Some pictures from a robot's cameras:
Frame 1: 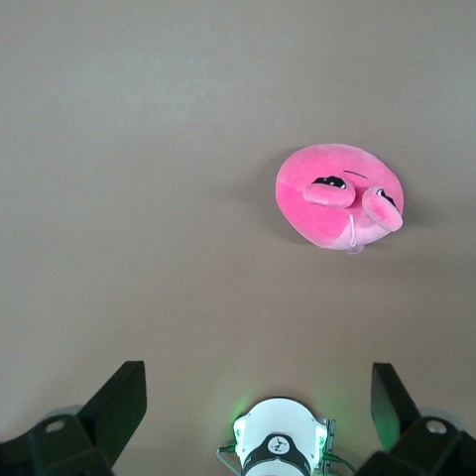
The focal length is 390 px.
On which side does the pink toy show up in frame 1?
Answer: Right
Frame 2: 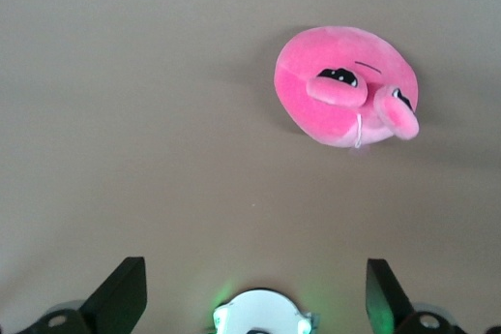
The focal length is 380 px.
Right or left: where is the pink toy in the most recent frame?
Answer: Right
